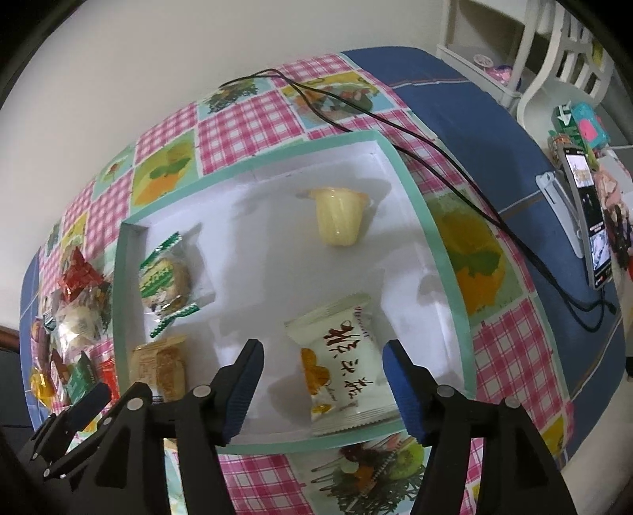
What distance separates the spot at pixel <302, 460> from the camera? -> roughly 0.150 meters
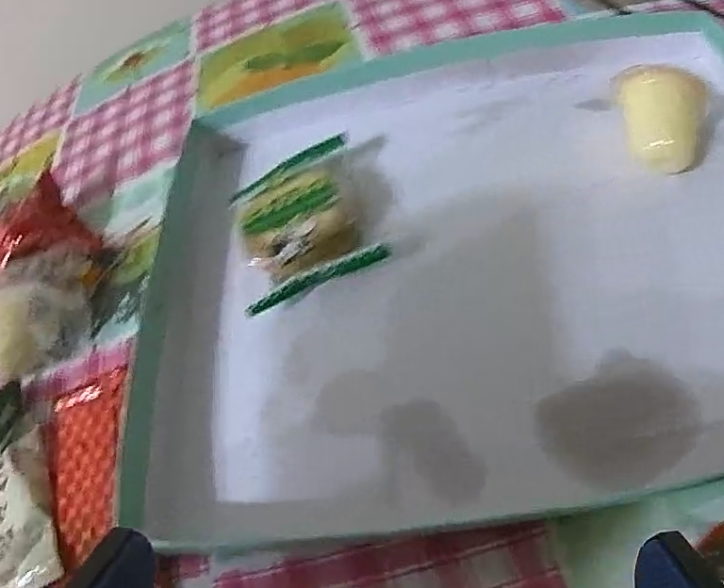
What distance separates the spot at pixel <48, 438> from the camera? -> roughly 0.255 meters
